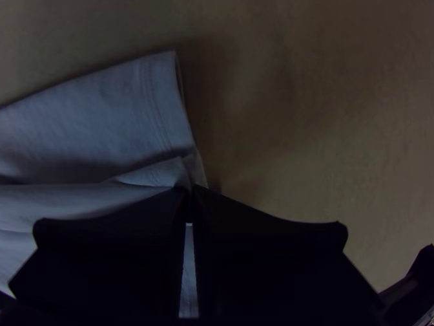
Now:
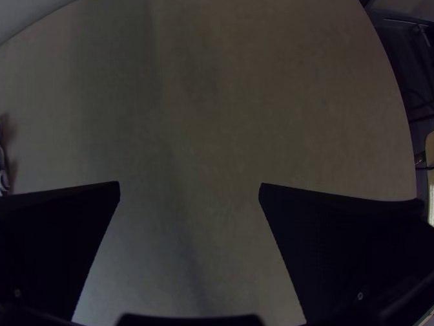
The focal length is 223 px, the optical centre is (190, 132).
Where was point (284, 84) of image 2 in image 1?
[372, 118]
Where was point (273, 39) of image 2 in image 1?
[365, 35]
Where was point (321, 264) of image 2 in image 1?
on the gripper
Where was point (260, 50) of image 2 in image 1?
[348, 51]
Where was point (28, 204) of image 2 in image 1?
on the gripper
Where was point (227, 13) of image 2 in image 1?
out of view
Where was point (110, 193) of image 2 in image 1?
on the gripper
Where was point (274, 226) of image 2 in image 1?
on the gripper
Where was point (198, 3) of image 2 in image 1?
out of view
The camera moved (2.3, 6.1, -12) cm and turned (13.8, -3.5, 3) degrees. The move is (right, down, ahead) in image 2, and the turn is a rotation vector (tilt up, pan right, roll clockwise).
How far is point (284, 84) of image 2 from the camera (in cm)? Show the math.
In image 1: (372, 118)
Lens distortion: too large to triangulate
Depth by eye ≈ 22.0 cm
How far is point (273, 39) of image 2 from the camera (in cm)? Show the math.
In image 1: (365, 35)
Lens distortion: too large to triangulate
Depth by eye ≈ 22.7 cm
